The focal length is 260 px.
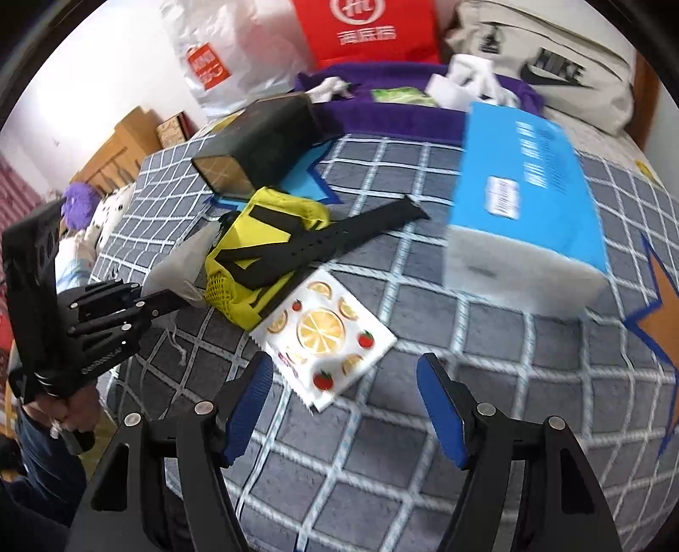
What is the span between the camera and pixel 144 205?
12.52 inches

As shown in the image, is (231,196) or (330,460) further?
(231,196)

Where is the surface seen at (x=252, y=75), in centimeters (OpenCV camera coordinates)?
(-16.6, -38.3, 33.2)

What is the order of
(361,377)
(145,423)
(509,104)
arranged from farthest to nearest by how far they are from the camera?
(509,104) > (361,377) > (145,423)

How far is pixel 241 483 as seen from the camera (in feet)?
0.384

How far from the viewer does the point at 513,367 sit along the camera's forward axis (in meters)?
0.116

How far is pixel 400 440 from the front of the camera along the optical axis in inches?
4.57

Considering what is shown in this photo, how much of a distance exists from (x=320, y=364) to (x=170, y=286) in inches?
4.68

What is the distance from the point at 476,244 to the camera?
0.106 metres

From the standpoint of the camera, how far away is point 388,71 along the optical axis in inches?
12.36

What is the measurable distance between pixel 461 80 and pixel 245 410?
0.368m

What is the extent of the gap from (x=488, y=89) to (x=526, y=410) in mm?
305

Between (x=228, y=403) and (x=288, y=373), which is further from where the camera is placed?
(x=288, y=373)

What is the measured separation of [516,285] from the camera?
114mm

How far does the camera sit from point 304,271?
17.4 cm

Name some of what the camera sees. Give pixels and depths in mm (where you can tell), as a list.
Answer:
- black strap [339,242]: 171 mm
- mesh bag [183,263]

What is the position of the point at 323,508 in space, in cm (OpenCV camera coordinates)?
(-1.2, 11.6, 10.2)

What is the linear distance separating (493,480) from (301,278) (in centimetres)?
15.4
